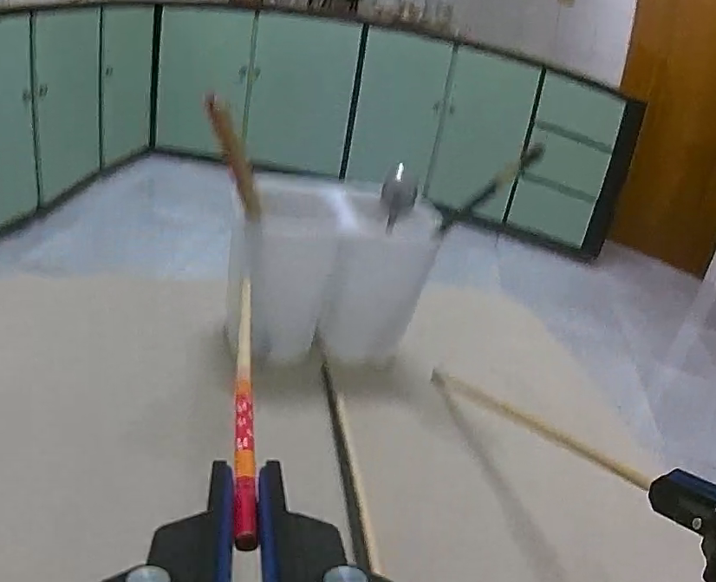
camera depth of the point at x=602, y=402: 45.8 cm.
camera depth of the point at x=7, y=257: 137.2 cm.
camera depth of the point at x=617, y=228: 270.9 cm.
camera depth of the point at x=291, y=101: 219.8 cm.
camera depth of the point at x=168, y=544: 8.4 cm.
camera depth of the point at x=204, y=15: 206.1 cm.
